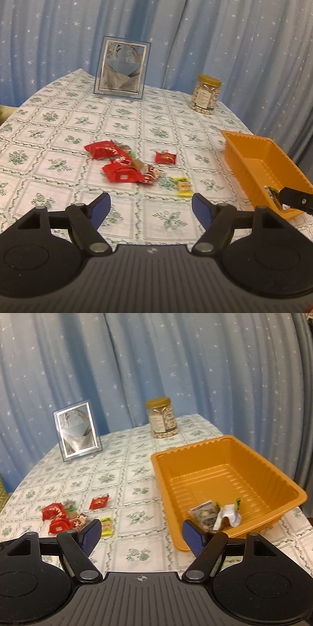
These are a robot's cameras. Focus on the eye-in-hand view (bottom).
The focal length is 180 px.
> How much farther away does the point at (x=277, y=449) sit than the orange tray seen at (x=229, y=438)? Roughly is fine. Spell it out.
Six hundred seventy-four millimetres
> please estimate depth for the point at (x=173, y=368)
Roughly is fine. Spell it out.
Seven hundred seventy-eight millimetres
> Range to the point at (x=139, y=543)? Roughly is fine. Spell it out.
Two hundred eighty-nine millimetres
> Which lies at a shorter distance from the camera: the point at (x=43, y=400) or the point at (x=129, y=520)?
The point at (x=129, y=520)
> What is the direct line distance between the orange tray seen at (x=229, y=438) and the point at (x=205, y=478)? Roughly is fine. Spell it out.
One hundred twenty millimetres
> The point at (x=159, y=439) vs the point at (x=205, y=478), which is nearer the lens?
The point at (x=205, y=478)
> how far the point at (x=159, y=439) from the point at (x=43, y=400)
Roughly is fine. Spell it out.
Six hundred ninety-one millimetres
